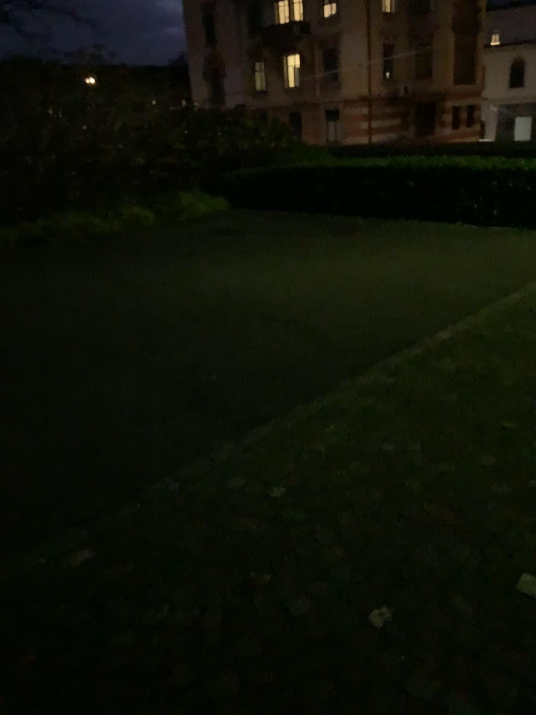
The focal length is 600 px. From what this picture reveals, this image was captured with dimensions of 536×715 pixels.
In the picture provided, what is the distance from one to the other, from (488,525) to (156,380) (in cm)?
212

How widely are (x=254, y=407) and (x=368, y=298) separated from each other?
2.09 m

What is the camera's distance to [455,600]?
184 centimetres

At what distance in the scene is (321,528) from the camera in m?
2.21

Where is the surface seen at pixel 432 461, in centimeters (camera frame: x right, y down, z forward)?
(72, 48, 258)

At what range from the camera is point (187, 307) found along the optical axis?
4.98 metres

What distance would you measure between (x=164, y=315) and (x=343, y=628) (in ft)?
11.2

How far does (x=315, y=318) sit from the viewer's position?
4539 mm

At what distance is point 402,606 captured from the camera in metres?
1.83

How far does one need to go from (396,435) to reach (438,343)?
130 centimetres

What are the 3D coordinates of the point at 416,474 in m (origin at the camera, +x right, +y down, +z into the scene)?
(0.62, 0.52, 2.49)

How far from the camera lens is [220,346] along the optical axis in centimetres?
410

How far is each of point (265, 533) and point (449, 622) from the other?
0.71 meters

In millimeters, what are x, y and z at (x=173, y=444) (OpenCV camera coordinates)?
(-451, 454, 2883)

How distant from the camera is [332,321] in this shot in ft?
14.6

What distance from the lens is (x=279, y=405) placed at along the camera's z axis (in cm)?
320

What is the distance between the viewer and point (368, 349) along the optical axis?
12.8ft
